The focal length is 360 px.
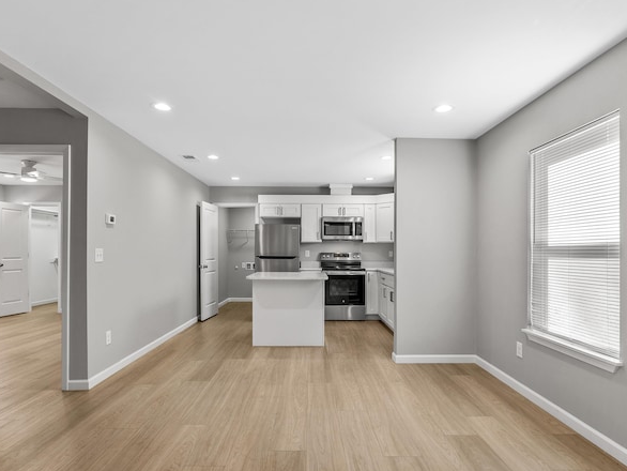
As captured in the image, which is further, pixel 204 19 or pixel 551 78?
pixel 551 78

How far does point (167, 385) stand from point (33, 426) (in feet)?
3.19

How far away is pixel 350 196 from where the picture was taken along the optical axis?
21.2ft

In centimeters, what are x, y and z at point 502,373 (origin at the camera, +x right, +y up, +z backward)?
(178, -130, -336)

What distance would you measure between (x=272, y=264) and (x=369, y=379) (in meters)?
3.30

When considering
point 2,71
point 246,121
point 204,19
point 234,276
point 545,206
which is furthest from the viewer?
point 234,276

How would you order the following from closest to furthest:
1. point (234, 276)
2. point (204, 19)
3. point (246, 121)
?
point (204, 19) → point (246, 121) → point (234, 276)

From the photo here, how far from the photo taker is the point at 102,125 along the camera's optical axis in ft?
10.9

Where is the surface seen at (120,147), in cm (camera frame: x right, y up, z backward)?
(-198, 90, -365)

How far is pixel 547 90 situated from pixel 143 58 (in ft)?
9.53

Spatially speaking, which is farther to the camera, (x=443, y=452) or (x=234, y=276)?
(x=234, y=276)

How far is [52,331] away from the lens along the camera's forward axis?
5.27m

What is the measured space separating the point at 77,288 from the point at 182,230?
7.84 ft

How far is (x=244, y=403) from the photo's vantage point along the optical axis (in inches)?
112

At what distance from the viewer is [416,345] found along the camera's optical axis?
12.7 feet

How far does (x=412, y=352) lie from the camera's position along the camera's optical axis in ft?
12.7

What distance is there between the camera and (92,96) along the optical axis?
2864mm

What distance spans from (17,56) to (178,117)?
3.96 ft

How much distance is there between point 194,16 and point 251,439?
252cm

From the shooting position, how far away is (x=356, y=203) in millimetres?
6465

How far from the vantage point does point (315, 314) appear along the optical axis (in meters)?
4.53

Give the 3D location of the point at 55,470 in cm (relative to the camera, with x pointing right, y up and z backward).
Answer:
(-144, -131, -196)

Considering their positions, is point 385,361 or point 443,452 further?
point 385,361
